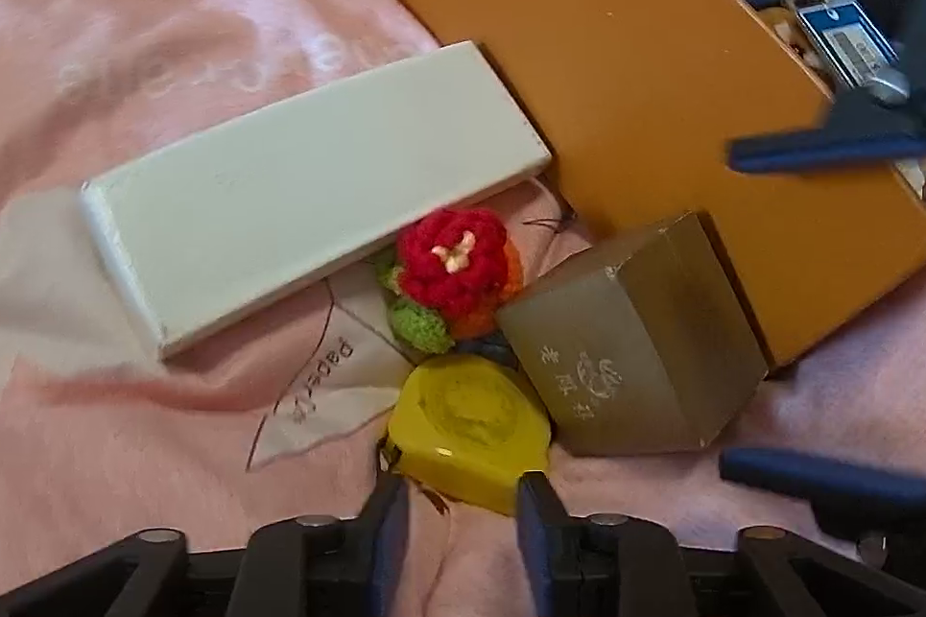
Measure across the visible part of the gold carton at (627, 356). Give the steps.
Physical size ≈ 6.9 cm
Opposite edges: (538, 394), (742, 308)
Size in the image = √((742 − 538)² + (394 − 308)²) = 221 px
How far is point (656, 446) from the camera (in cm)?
20.0
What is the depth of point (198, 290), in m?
0.194
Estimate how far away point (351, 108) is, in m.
0.233
